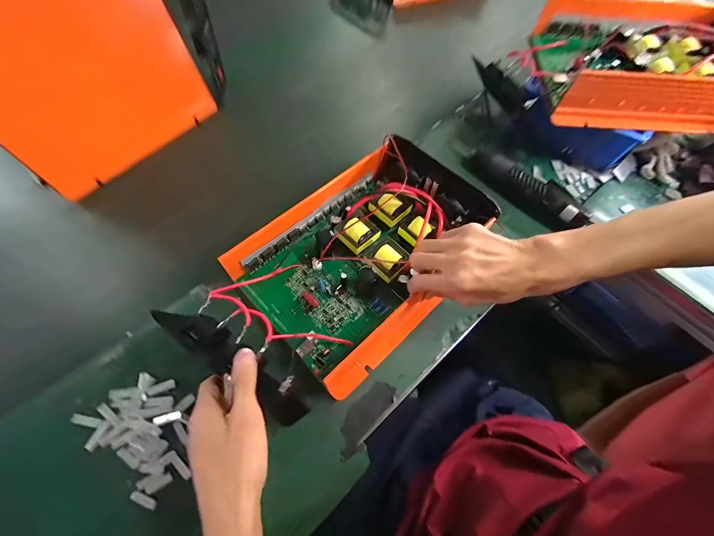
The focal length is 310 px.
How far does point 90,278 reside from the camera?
39.84 inches

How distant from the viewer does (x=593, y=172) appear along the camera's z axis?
0.534 metres

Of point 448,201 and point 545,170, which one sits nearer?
point 448,201

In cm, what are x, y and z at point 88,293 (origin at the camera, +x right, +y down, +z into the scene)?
(-87.3, 8.3, 101.3)

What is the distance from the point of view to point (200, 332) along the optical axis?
33.3 centimetres

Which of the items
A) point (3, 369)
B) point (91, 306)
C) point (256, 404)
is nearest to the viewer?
point (256, 404)

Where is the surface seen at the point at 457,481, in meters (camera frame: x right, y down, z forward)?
(0.131, 0.278, 0.406)

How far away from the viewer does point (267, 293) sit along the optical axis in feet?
1.320

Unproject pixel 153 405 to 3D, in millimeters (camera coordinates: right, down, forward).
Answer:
(-233, 156, 356)

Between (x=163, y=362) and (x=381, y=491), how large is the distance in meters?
0.375

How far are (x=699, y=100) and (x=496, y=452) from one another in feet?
1.849

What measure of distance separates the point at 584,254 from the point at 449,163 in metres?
0.306

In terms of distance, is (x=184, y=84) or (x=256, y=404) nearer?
(x=256, y=404)

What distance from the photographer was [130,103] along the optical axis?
0.495 metres

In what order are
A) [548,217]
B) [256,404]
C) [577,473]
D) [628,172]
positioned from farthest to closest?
[628,172] > [548,217] > [577,473] > [256,404]

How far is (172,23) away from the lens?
0.469 m

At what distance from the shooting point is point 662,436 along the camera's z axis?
83.8cm

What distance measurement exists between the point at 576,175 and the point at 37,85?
0.812 meters

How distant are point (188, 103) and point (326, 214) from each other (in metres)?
0.337

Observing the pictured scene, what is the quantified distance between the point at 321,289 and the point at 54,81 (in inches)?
18.29

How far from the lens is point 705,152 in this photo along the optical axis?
52.0cm

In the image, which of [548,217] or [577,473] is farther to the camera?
[548,217]

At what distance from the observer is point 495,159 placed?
1.664 ft
